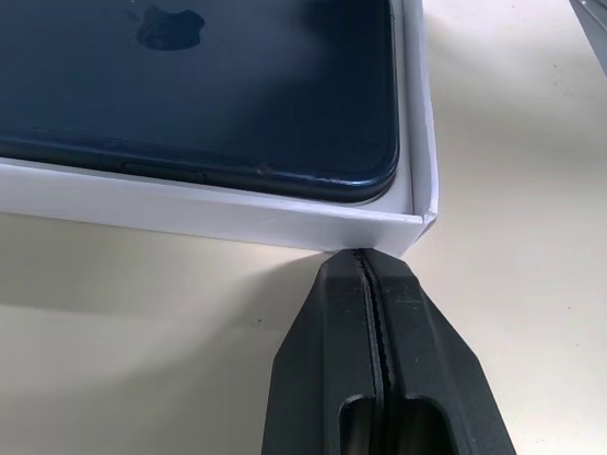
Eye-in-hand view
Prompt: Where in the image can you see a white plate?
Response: Not found

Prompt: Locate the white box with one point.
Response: (242,219)

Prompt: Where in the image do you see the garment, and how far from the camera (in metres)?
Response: Can't see any garment

